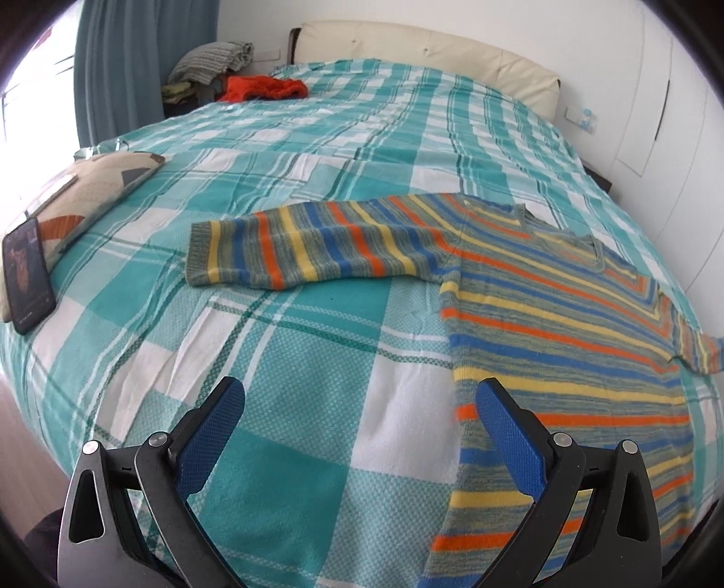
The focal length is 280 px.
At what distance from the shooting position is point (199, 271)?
20.1 cm

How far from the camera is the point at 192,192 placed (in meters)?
0.300

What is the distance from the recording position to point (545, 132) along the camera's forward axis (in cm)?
99.9

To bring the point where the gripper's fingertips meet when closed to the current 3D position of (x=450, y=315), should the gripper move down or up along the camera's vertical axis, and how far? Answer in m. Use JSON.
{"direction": "up", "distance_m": 0.024}

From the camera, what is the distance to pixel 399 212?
0.290 metres

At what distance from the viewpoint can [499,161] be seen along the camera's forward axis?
1.730 feet

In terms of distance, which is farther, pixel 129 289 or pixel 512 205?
pixel 512 205

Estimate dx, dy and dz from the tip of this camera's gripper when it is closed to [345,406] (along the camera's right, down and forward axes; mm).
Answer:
(-7, 26, 22)

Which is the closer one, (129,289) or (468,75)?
(129,289)

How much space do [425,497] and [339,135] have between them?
1.910 ft

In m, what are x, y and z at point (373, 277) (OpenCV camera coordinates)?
(0.012, -0.019, 0.230)

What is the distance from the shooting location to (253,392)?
0.151 m

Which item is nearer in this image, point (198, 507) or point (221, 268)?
point (198, 507)

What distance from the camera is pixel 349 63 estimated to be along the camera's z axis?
3.762 feet

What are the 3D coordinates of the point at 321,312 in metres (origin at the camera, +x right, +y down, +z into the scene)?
(-0.026, 0.008, 0.198)

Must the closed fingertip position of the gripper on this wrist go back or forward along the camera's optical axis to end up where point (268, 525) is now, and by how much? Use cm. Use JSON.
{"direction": "back", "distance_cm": 2.8}

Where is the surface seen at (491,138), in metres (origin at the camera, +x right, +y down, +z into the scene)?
(0.446, -0.544, 0.747)

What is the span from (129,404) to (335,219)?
0.239 metres

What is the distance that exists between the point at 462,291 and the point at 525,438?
0.560 feet

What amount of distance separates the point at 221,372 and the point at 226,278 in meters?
0.081

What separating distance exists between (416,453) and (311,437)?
5.8cm

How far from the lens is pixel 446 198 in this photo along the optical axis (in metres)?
0.328

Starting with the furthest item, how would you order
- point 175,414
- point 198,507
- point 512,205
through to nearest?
point 512,205 > point 175,414 > point 198,507

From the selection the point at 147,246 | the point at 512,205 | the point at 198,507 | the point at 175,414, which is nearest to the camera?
the point at 198,507

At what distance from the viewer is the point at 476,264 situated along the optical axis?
0.247m

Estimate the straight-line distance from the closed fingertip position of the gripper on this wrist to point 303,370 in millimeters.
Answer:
49

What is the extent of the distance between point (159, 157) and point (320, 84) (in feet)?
3.699
